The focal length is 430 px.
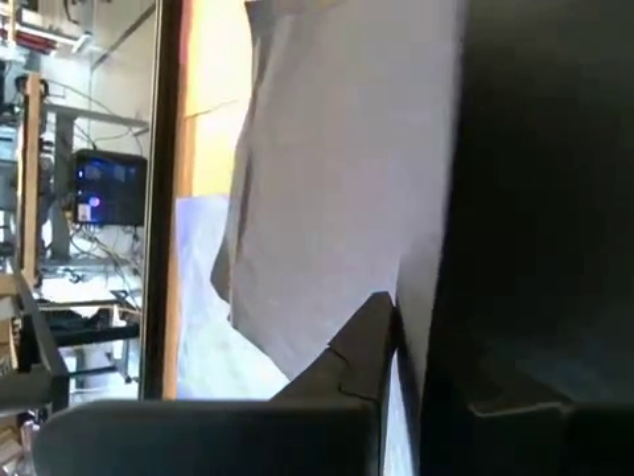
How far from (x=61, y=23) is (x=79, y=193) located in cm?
277.0

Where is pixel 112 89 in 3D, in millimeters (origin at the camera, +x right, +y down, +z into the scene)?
(-1813, -1327, 3956)

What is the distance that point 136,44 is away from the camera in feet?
11.237

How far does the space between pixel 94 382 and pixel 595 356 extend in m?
3.849

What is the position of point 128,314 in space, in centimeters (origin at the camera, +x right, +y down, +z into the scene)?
(-136.2, 55.5, 321.1)

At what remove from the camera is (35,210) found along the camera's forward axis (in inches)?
108.09

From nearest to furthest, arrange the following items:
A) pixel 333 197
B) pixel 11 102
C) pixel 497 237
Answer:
1. pixel 497 237
2. pixel 333 197
3. pixel 11 102

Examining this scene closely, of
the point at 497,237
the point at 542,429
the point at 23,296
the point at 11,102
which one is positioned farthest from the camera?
the point at 11,102

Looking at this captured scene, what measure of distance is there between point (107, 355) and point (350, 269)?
11.802ft

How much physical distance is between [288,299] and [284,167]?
3.40 inches

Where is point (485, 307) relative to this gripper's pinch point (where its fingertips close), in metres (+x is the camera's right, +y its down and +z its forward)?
(0.048, 0.007, 0.054)

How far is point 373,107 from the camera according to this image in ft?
0.708

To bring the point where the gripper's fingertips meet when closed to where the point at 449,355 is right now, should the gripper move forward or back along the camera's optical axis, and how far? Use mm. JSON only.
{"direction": "back", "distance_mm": 38}

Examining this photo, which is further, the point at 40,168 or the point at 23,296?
the point at 40,168

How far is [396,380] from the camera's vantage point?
0.093 metres

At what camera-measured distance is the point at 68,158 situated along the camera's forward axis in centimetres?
297.9

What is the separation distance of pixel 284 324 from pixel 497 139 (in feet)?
0.596

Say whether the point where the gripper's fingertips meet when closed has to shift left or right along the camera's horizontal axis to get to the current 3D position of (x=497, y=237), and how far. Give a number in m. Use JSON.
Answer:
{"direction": "right", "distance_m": 0.051}

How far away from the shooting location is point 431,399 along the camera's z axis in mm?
70

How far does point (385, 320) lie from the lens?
8.7 cm

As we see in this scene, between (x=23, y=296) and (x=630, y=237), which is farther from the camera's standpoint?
(x=23, y=296)

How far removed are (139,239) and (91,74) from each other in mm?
2407

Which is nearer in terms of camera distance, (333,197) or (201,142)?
(333,197)

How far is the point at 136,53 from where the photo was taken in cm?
342.1

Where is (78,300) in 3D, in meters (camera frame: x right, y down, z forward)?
(-1.796, 0.477, 3.361)

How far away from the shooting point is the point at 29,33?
4.460 meters

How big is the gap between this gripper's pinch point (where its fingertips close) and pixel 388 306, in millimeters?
13
